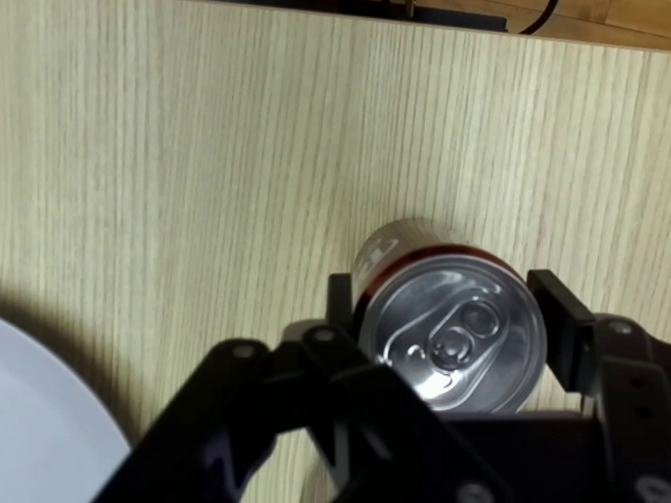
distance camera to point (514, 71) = 24.0 cm
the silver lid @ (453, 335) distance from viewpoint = 14.7 cm
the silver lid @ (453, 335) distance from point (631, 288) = 15.4 cm
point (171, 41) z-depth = 24.2 cm
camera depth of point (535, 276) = 15.7 cm
